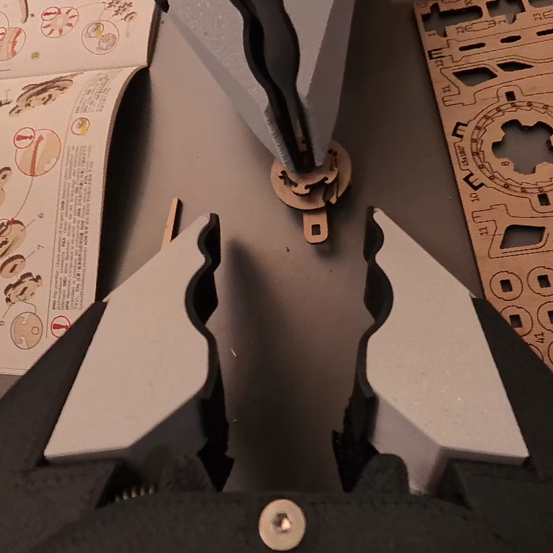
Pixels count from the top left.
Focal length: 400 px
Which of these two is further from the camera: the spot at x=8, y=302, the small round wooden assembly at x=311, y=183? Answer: the spot at x=8, y=302
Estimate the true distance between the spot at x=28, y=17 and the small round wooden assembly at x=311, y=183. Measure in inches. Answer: 8.0 in
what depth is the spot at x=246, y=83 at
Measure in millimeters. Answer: 123 mm
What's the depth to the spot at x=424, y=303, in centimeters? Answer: 9.0 cm
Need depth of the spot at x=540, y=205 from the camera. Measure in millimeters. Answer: 136 mm
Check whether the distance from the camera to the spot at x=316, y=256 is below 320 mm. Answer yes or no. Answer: yes
